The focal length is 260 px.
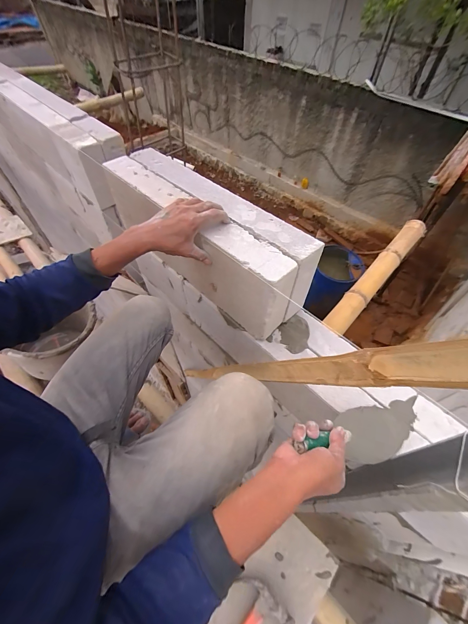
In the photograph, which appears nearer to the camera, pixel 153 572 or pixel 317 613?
pixel 153 572

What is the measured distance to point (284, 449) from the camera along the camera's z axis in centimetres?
36.9

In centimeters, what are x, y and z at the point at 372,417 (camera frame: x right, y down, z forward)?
(26.8, 20.5, 51.0)

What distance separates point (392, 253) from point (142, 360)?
47.61 inches

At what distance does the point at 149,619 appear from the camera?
0.909 feet

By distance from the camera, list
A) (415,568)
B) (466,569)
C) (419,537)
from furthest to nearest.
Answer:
(415,568) → (419,537) → (466,569)

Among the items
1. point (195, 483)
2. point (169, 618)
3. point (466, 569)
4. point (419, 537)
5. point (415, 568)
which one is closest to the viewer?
point (169, 618)

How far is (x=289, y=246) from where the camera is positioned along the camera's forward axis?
1.642 feet

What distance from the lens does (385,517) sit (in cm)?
64.9

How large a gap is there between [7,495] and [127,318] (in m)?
0.372

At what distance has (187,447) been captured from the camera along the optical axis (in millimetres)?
388

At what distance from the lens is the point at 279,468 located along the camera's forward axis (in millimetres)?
345

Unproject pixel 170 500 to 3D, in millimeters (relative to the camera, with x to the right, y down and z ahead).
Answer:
(-91, 268, 376)

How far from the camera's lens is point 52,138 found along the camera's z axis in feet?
2.817

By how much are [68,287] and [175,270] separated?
326mm

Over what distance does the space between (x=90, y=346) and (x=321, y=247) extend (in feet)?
1.610

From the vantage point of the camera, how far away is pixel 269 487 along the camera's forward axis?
33.5 centimetres

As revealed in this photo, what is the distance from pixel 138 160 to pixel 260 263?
0.493 metres

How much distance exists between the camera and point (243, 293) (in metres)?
0.536

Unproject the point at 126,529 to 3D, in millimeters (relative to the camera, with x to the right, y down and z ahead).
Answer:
(-146, 296, 359)

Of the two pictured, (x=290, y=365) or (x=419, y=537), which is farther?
(x=419, y=537)

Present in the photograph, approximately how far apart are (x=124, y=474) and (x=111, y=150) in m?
0.882

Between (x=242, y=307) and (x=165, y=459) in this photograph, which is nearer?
(x=165, y=459)
